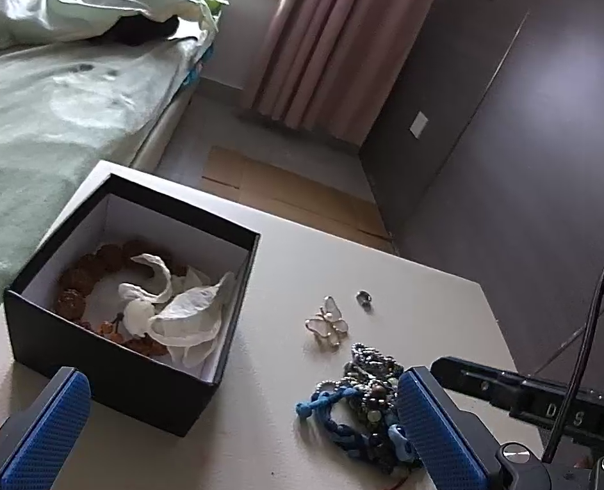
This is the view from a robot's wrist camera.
Is point x=27, y=238 or the black box at x=136, y=300 the nearer one? Format: JSON
=> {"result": "black box at x=136, y=300"}
Estimate depth: point x=269, y=164. Answer in inches. Format: JSON
=> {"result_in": 56.9}
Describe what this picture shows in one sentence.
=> A gripper with blue-padded fingers is over a white table holding an open box with brown beads and white material inside, along with some small trinkets and a pile of jewelry, with a bed and a pink curtain in the background.
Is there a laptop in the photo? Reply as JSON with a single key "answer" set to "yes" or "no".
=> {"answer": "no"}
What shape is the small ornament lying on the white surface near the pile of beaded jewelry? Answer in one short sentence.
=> It is shaped like a butterfly.
